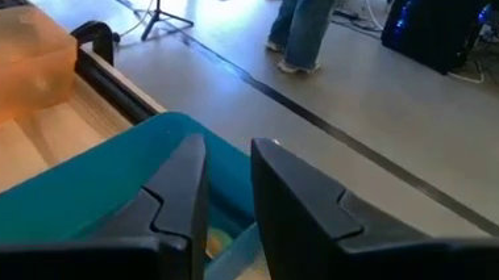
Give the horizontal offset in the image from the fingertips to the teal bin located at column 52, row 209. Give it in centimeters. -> Left 12 centimeters
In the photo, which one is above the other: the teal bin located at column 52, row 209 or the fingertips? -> The fingertips
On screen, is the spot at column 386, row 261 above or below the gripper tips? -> Below
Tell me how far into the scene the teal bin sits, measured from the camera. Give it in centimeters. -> 30 centimeters
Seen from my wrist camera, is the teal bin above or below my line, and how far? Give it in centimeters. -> Down 14 centimeters
